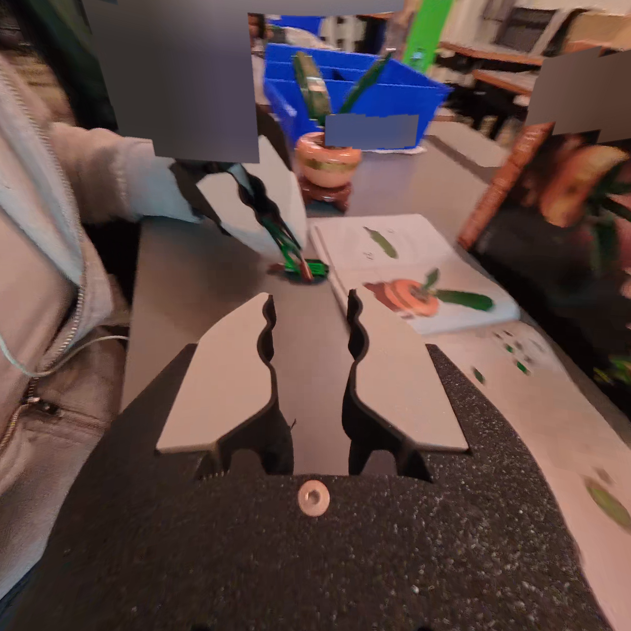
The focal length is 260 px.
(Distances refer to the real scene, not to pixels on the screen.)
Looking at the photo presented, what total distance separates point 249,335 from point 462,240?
350 millimetres

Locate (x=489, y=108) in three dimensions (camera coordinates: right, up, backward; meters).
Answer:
(1.248, 1.480, -1.895)

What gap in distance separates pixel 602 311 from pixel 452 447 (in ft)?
0.875

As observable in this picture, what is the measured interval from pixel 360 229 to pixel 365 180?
14.4 cm

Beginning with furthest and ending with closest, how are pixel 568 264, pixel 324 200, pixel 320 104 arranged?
pixel 324 200, pixel 320 104, pixel 568 264

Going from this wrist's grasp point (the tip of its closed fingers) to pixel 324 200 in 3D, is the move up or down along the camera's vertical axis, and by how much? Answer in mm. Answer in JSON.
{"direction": "up", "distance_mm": 154}

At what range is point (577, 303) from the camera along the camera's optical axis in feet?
0.784

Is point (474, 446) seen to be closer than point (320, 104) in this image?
Yes

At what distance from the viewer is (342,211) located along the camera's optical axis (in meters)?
0.364

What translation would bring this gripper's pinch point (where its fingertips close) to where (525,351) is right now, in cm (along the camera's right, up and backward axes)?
(19.3, -4.3, -9.8)

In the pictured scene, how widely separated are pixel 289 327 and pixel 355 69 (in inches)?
25.25

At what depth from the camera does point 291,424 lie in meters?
0.185

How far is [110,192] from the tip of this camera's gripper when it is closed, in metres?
0.280

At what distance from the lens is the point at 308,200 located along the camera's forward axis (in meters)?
0.356

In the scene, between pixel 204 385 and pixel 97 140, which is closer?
pixel 204 385

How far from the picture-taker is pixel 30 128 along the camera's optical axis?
15.4cm

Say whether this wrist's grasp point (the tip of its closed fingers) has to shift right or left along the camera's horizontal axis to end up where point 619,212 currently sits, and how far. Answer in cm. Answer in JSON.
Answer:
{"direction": "right", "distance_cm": 23.5}

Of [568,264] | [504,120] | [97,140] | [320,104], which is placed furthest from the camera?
[504,120]

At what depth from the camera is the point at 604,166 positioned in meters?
0.208

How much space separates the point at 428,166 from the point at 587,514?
536 mm

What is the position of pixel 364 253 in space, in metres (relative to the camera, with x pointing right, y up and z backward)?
(0.058, 0.073, -0.315)

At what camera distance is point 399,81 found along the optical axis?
0.570 m

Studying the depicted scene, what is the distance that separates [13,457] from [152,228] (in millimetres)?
227

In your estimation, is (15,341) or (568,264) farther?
(568,264)

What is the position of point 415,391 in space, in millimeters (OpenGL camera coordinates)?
(28, -21, -75)

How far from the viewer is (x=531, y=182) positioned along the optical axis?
0.259 metres

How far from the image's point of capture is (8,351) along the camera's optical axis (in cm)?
16.0
